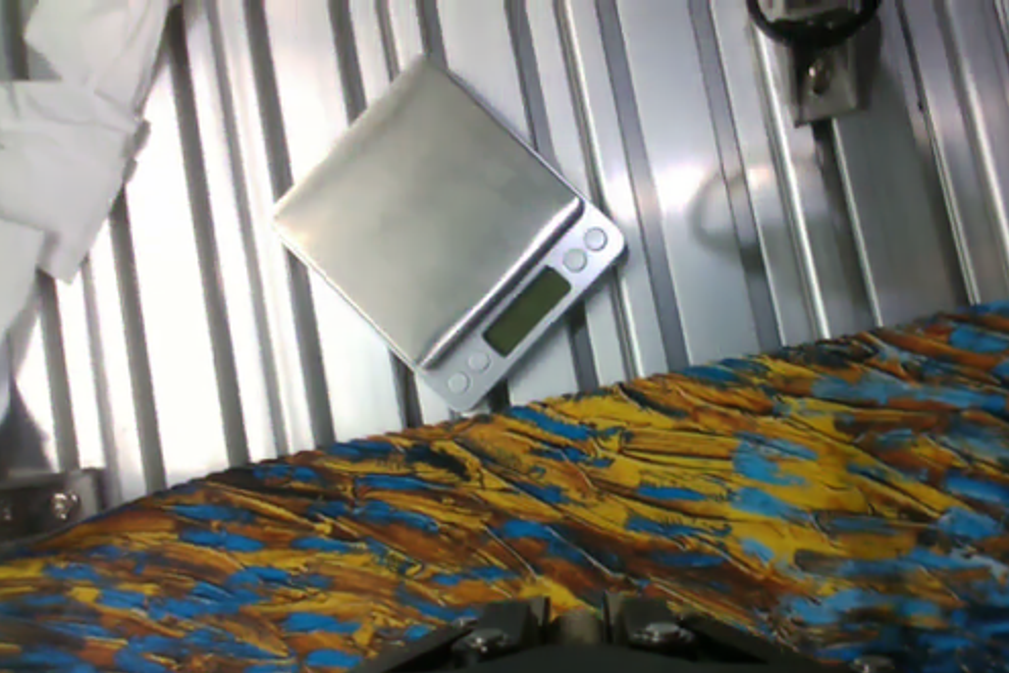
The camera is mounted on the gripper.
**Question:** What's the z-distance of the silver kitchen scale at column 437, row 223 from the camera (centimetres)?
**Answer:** Approx. 38.9 centimetres.

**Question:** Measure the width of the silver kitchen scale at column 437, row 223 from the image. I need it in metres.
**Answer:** Approx. 0.121 metres.

